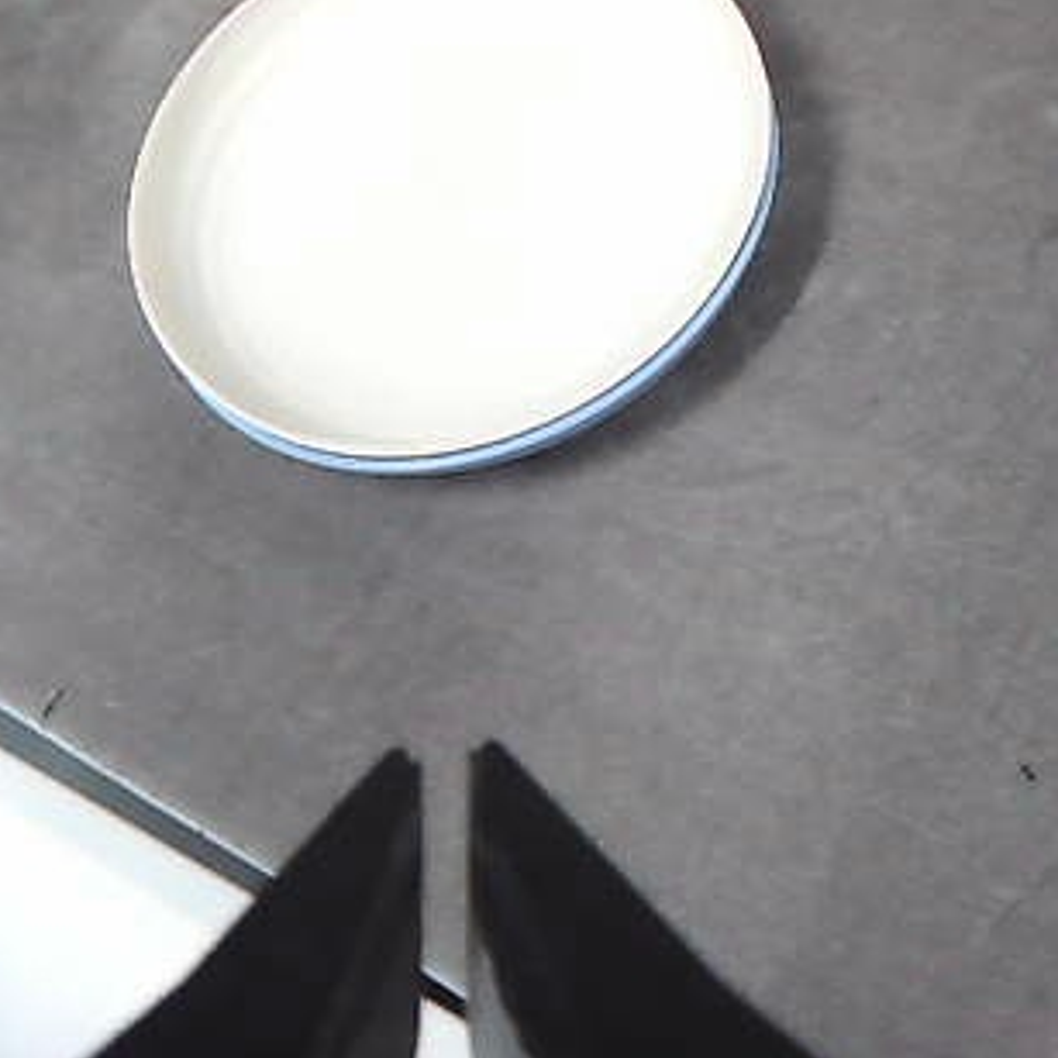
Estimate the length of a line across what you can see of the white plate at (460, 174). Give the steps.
Real size ~ 20.1 cm
Edge pixels: (156, 336), (751, 38)
Size in pixels = sqrt((751 - 156)**2 + (336 - 38)**2) = 665 px
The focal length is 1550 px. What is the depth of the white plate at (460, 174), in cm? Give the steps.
Distance = focal length * real size / size in pixels = 1550 * 20.1 / 665 = 46.8 cm
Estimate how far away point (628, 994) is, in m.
0.084
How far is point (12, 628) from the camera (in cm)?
47.5
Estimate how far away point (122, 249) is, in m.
0.544
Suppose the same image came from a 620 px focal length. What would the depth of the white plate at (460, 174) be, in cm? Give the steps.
Distance = focal length * real size / size in pixels = 620 * 20.1 / 665 = 18.7 cm
